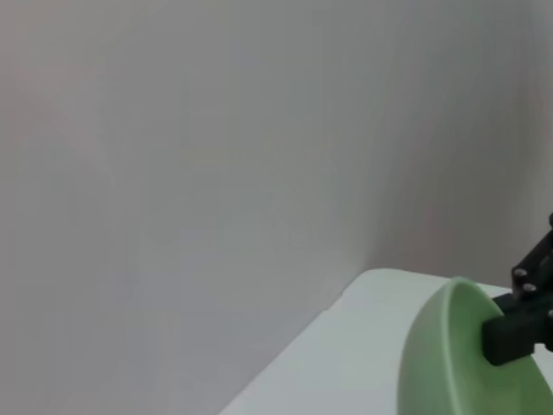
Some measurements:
[request] At what distance from the camera does the spot at 365,148 appear (cm)?
[reply] ~77.8 centimetres
[request] Would the spot at 255,161 be more than 100 centimetres from the camera in this shot? Answer yes or no.
[reply] No
[request] Tell me by how much the spot at 165,180 is farther from the camera than the spot at 1,46. (Unit: cm)
[reply] ~11.7 centimetres
[request] Is the gap between the camera and the spot at 88,302 smaller than 60 centimetres? Answer yes or no.
[reply] Yes
[request] how far away is the spot at 526,133 from the camera in this shot
(Unit: cm)
[reply] ~128.2 centimetres
